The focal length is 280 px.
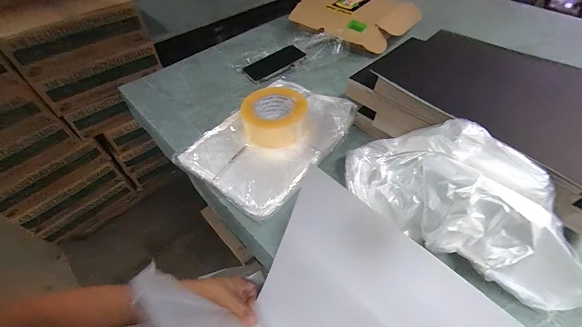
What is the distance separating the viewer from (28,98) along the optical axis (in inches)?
41.62

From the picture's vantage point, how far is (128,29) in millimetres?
1111

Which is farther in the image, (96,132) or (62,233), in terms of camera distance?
(62,233)

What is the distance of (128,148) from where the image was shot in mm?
1355

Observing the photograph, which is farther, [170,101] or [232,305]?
[170,101]

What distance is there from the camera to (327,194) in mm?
324

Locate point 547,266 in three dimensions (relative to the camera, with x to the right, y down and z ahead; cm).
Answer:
(31.6, 12.6, 34.1)

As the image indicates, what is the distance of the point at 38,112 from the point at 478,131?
56.24 inches

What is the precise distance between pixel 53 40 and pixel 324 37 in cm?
95.6

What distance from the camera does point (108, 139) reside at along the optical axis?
129.9 centimetres

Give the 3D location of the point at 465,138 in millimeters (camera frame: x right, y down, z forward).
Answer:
(245, -35, 389)

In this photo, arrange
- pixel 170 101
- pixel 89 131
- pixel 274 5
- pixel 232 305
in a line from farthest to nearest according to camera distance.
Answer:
pixel 274 5
pixel 89 131
pixel 170 101
pixel 232 305

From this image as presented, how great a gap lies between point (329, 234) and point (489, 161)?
244 mm

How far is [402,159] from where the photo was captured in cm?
43.1

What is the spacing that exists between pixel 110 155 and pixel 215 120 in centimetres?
97.1

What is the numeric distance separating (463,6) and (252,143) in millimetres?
861

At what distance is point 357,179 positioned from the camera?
1.529ft

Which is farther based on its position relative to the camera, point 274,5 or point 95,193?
point 274,5

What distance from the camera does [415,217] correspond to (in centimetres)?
41.2

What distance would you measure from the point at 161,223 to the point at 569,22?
2.02 metres

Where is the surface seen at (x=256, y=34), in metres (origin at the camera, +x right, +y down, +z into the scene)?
(-0.119, -0.445, 0.952)

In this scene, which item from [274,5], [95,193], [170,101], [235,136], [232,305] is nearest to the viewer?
[232,305]

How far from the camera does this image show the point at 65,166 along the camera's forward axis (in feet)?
3.99
